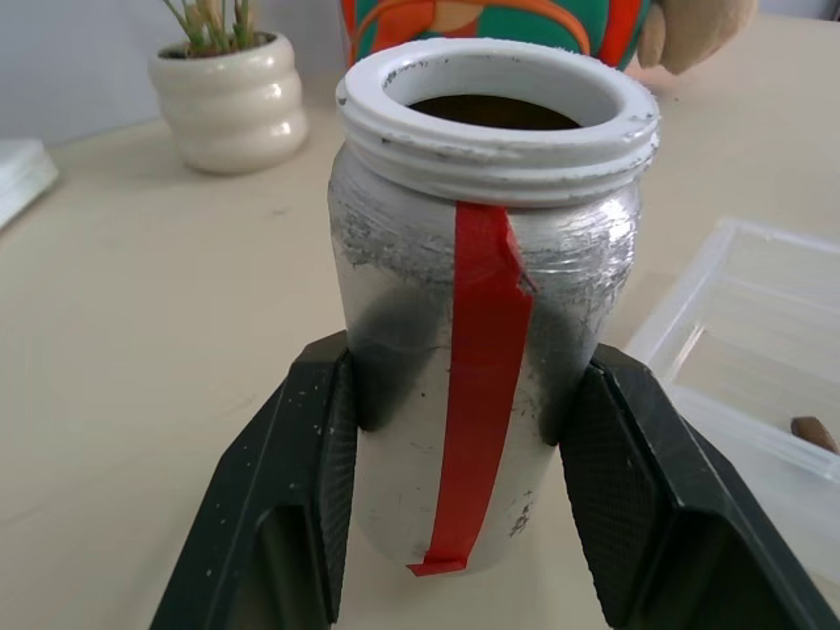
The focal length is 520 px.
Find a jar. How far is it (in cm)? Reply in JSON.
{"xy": [486, 236], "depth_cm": 6.1}
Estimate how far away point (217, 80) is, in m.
0.339
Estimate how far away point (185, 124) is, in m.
0.349
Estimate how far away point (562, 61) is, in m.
0.076
